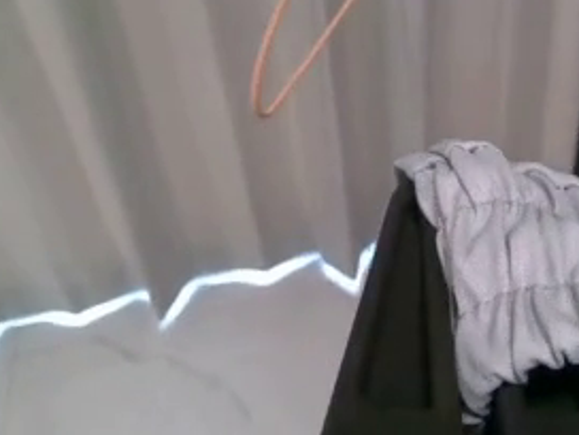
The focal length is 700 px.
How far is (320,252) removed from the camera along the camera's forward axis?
159.9cm

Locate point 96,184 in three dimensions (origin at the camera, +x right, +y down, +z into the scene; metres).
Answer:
(-0.361, -0.064, 1.392)

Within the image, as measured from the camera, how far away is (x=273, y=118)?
54.49 inches

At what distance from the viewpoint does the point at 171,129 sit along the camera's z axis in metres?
1.377

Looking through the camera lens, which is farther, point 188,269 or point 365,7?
point 188,269

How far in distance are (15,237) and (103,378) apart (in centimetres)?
33.0

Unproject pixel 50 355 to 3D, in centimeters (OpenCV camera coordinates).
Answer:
(-48.7, 28.6, 151.8)

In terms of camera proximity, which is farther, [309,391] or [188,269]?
[188,269]

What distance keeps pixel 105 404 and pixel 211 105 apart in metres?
0.612

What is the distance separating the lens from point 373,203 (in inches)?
58.80

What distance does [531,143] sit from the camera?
1536mm

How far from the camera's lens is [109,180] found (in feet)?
4.463

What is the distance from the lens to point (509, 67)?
54.55 inches

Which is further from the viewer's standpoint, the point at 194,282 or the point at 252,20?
the point at 194,282

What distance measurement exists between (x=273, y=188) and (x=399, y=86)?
349 mm

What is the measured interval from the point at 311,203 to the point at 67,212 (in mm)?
493

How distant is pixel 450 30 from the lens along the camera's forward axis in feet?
4.343

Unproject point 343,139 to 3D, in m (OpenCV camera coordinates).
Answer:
(0.115, -0.155, 1.374)

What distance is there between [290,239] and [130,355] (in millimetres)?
413

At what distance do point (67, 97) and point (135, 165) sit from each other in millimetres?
178

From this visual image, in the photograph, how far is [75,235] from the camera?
147.1cm
